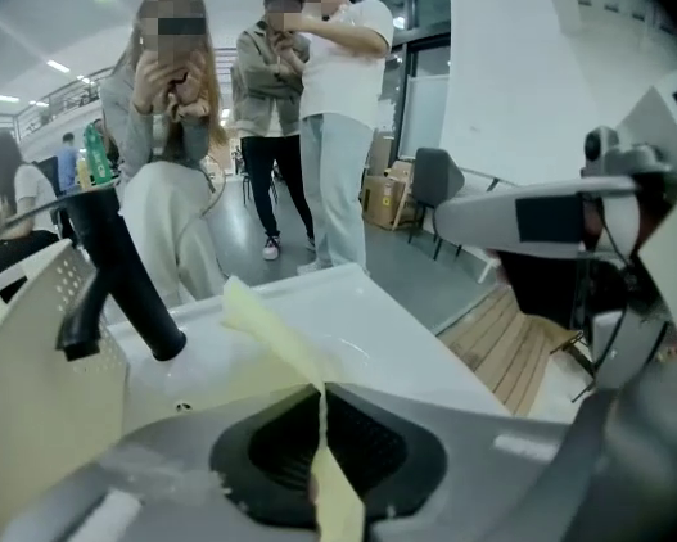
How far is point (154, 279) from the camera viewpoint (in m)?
0.35

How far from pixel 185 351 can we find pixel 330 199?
69.4 cm

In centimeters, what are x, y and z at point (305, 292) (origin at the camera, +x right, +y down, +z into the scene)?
(-4.7, 3.0, 27.0)

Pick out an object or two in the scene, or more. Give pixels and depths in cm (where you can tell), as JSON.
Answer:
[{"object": "sink", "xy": [395, 340], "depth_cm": 22.2}, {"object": "towel", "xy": [279, 338]}]

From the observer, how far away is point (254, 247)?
4.583 feet

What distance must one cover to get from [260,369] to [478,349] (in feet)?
3.62

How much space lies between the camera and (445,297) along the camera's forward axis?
46.79 inches

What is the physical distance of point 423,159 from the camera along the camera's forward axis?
1247mm

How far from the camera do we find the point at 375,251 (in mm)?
1593

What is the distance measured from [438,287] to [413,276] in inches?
7.44

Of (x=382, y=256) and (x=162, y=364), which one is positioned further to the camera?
(x=382, y=256)

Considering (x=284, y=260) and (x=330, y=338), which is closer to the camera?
(x=330, y=338)

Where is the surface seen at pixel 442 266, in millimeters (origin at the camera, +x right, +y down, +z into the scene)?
(843, -45, 1503)

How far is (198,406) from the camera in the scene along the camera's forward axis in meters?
0.13

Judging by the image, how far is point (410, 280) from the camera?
130.1 centimetres

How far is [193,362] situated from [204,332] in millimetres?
41

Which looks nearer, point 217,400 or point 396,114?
point 217,400

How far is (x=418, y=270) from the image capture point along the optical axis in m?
1.42
